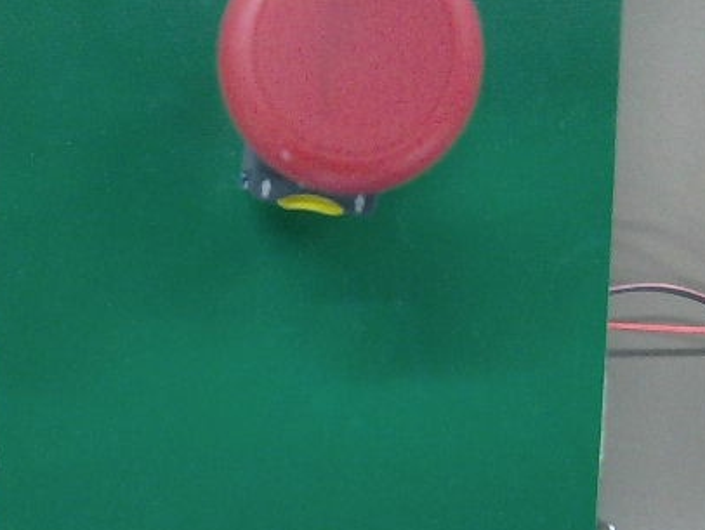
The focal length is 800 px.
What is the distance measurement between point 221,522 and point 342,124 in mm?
103

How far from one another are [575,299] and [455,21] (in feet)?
0.258

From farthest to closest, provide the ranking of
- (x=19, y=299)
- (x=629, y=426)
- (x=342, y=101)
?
(x=629, y=426), (x=19, y=299), (x=342, y=101)

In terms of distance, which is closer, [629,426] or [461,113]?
[461,113]

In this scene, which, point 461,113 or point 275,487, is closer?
point 461,113

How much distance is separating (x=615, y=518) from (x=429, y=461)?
119 millimetres

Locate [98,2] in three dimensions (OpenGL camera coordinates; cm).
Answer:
(-5.6, 5.8, -17.8)

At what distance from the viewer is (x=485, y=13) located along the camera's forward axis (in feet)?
0.618

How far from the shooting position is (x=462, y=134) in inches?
7.46

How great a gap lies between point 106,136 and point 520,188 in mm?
96

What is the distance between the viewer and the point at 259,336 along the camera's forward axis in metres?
0.188

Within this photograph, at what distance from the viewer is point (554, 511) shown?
0.198 m

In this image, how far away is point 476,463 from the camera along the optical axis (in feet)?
0.641

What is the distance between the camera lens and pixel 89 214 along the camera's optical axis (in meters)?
0.181

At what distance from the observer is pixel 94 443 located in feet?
0.605

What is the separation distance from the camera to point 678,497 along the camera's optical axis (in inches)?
11.11

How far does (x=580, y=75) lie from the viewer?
0.191 metres

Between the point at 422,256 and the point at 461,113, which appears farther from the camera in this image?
the point at 422,256

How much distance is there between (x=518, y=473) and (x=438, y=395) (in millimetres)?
28

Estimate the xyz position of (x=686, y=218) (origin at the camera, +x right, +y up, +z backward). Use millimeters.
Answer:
(110, 15, -276)

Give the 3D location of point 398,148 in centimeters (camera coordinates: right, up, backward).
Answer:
(0.8, 2.1, -14.5)

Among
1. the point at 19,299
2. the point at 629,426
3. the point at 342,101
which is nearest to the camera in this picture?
the point at 342,101
